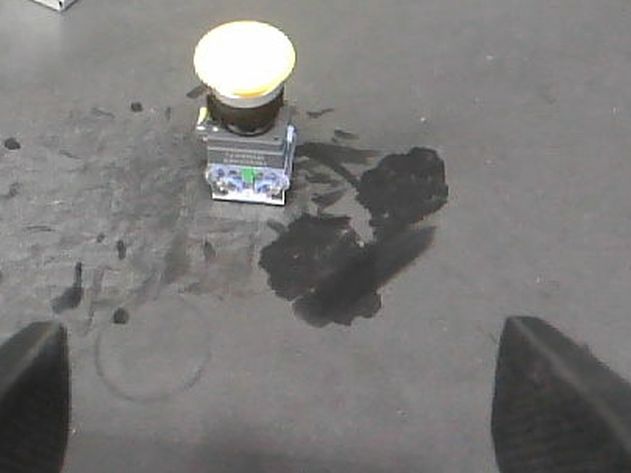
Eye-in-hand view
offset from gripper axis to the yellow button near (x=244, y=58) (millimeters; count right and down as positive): [-13, -10]
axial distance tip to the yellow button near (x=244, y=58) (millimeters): 192
